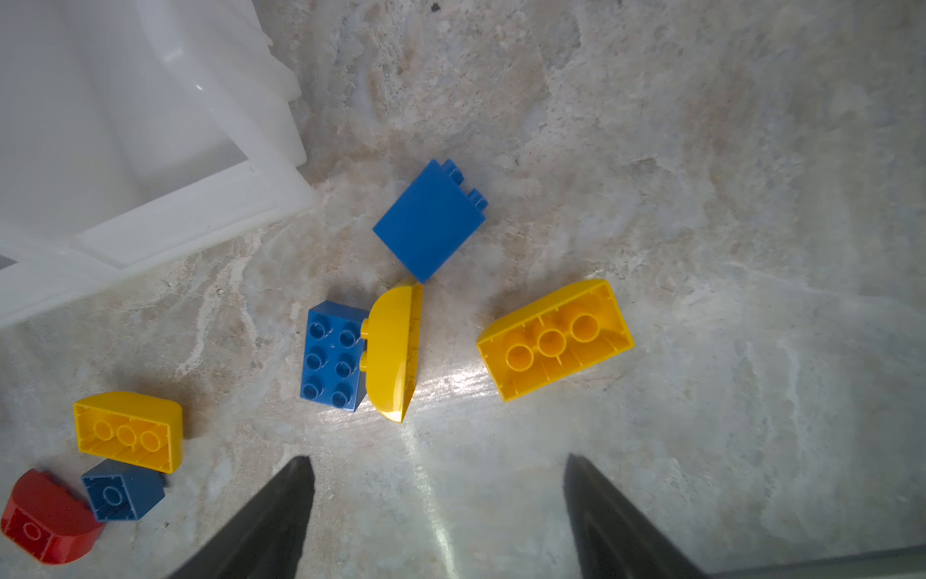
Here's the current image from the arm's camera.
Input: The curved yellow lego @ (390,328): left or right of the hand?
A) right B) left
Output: B) left
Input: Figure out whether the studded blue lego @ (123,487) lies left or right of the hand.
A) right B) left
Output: B) left
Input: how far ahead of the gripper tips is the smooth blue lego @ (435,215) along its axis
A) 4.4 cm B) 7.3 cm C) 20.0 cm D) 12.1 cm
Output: B) 7.3 cm
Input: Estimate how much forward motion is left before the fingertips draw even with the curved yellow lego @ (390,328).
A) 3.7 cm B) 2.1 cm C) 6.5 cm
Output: C) 6.5 cm
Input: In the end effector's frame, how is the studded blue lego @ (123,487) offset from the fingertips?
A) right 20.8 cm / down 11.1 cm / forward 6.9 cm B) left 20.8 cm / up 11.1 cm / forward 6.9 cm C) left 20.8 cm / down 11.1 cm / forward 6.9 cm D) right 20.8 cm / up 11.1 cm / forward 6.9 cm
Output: C) left 20.8 cm / down 11.1 cm / forward 6.9 cm
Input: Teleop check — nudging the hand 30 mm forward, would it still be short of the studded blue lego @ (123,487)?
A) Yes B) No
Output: A) Yes
